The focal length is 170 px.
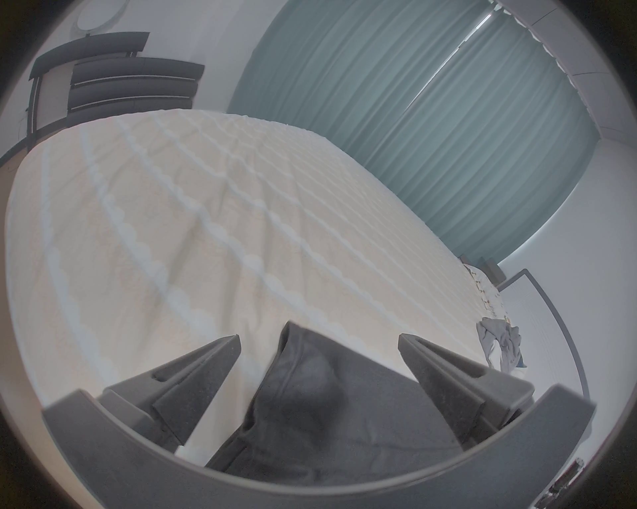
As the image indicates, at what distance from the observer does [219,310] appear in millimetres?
125

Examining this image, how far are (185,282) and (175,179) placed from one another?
0.496 ft

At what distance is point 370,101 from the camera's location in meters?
1.070

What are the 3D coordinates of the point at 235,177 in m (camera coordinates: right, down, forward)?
(-0.126, -0.118, 0.238)

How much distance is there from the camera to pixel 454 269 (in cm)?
78.4

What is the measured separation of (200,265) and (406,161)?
5.172 feet

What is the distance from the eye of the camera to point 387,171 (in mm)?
1323

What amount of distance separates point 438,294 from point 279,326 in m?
0.457

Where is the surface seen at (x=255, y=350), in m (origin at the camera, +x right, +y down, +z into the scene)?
(-0.049, 0.077, 0.122)

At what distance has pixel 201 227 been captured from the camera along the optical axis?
0.516ft

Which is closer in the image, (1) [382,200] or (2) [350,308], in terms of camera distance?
(2) [350,308]

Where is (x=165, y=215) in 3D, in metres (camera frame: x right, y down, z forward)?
(-0.156, -0.040, 0.139)

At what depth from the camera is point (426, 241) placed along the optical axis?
0.739 metres

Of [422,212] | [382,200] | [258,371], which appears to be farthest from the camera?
[422,212]

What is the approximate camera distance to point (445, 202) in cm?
124.8

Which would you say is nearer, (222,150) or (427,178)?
(222,150)

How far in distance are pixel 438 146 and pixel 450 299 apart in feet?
4.235

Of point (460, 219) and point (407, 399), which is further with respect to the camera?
point (460, 219)

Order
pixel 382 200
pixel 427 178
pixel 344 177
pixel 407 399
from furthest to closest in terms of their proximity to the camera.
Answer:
pixel 427 178 → pixel 382 200 → pixel 344 177 → pixel 407 399

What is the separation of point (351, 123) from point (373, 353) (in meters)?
1.621

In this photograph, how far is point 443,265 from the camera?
26.16 inches

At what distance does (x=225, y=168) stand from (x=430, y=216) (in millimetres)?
1623

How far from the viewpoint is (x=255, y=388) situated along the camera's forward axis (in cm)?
10.3
